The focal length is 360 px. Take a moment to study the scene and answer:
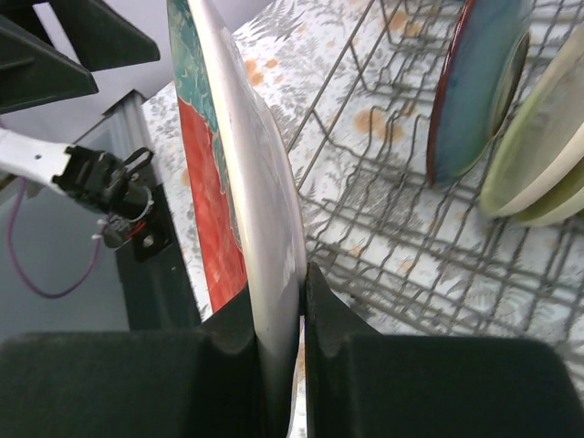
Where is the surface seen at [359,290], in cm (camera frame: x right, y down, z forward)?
(7.7, 7.8, 41.1)

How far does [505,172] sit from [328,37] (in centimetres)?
38.1

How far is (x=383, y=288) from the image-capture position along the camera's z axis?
15.69 inches

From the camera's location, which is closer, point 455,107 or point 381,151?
point 455,107

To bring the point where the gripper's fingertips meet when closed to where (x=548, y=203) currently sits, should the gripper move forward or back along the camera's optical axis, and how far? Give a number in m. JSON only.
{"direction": "forward", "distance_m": 0.108}

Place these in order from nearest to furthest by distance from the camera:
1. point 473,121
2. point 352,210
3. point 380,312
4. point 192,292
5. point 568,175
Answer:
point 568,175, point 473,121, point 380,312, point 352,210, point 192,292

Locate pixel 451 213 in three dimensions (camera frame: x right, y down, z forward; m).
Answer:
(0.178, -0.011, 0.400)

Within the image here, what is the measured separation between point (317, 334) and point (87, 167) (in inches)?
20.91

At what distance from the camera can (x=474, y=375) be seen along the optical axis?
32 mm

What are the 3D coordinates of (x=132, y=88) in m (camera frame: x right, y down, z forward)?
(-0.345, -0.292, 0.770)

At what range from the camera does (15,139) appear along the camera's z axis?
0.488 metres

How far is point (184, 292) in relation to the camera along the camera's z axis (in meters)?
0.519

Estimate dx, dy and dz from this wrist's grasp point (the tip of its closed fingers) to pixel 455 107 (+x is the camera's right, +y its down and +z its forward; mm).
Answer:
(123, -105, 115)

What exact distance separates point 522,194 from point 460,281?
138 millimetres

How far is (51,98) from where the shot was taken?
0.209 meters

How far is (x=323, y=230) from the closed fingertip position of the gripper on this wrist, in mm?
309

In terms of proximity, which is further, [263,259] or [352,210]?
[352,210]

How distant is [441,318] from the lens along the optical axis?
1.197ft

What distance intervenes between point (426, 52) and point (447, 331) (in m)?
0.372

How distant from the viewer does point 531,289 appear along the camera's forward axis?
1.112ft

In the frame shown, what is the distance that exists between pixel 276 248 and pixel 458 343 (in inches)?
2.64

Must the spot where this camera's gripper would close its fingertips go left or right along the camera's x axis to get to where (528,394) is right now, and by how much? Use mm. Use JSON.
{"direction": "right", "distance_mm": 22}

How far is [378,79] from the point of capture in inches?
20.22

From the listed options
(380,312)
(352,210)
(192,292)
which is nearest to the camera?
(380,312)

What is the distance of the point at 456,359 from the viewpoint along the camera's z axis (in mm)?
33

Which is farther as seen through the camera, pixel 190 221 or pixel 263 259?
pixel 190 221

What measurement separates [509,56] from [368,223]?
0.728ft
